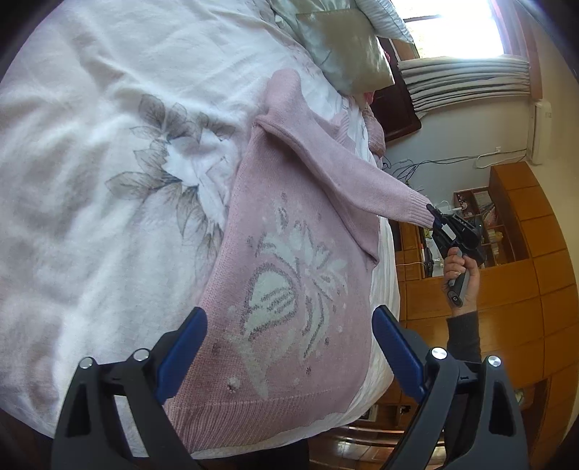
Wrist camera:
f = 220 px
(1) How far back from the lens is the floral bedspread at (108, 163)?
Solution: 10.0 centimetres.
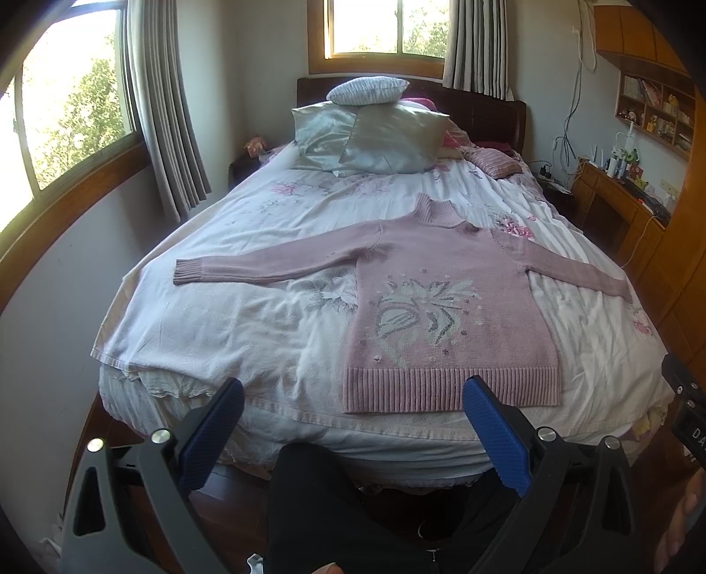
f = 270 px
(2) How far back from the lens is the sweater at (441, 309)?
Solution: 53.6 centimetres.
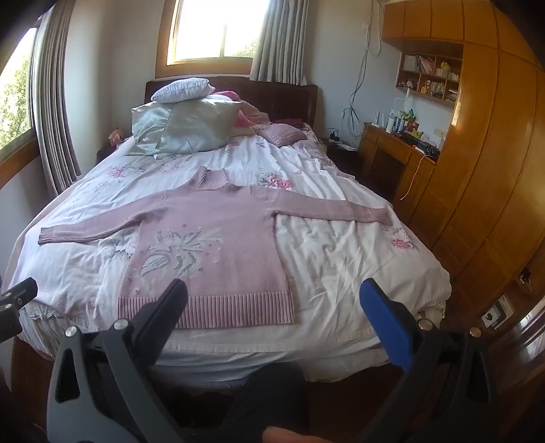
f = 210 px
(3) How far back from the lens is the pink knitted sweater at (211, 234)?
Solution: 59.5 centimetres.
